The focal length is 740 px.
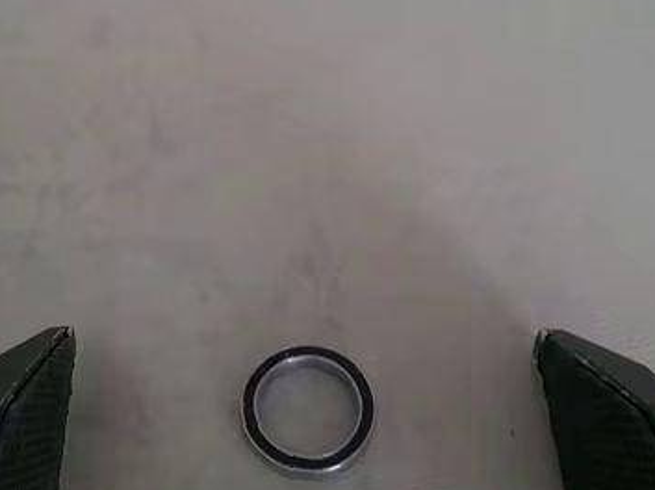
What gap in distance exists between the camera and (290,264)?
12.2 centimetres

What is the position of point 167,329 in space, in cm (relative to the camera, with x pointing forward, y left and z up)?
(11.5, 2.6, -1.4)

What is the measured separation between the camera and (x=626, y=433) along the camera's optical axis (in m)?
0.084

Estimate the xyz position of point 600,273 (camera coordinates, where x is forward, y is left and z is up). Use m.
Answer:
(0.124, -0.043, -0.005)

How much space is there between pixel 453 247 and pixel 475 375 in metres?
0.022

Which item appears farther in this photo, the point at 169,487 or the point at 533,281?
the point at 533,281

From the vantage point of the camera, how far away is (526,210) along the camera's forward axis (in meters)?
0.129

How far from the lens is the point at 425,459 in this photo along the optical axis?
10.7 cm

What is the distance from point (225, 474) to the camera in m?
0.103

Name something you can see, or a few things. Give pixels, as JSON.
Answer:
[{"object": "small metal ring", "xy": [308, 407]}]

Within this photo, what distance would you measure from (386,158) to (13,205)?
0.220 feet

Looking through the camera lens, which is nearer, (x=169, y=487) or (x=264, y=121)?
(x=169, y=487)

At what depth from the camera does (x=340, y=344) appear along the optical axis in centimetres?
11.6

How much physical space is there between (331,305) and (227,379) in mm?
21

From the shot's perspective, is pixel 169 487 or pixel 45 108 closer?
pixel 169 487

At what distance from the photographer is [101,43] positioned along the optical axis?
0.481 ft

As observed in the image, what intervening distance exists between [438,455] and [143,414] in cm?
4.3

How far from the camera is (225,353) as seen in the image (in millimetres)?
113
